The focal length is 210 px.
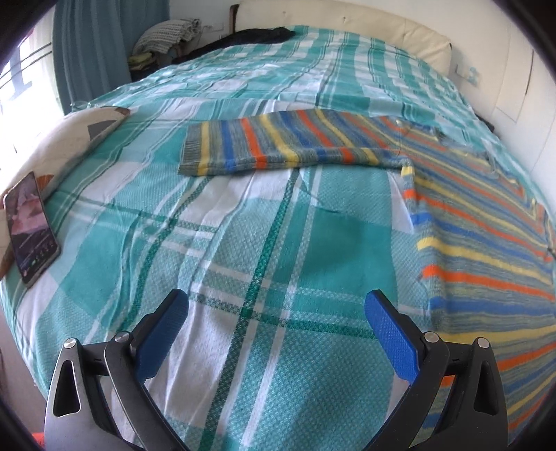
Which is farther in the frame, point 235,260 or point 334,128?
point 334,128

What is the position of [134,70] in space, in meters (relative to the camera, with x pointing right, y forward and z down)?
(-1.175, 1.109, -1.321)

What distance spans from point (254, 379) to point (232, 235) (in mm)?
94

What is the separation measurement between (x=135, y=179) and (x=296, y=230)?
177mm

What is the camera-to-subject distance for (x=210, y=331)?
0.350 feet

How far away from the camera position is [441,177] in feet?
0.651

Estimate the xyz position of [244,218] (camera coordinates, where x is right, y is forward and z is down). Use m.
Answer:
(-0.022, 0.156, -0.008)

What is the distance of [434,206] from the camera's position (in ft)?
0.545

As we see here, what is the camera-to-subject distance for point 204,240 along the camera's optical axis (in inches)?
5.66

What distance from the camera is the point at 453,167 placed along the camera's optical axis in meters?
0.222

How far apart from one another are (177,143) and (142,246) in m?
0.146

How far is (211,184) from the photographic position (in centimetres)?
18.0

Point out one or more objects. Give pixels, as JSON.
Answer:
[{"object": "patterned pillow", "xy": [69, 139]}, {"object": "phone", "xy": [29, 226]}, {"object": "small striped knit sweater", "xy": [479, 222]}]

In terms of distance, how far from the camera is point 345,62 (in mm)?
800

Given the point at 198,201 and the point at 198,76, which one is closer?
the point at 198,201

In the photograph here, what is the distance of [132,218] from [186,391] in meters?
0.141

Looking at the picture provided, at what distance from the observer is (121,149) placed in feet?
0.760

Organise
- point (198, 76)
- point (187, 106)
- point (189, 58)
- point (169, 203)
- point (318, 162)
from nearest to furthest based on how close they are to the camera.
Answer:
1. point (169, 203)
2. point (318, 162)
3. point (187, 106)
4. point (198, 76)
5. point (189, 58)
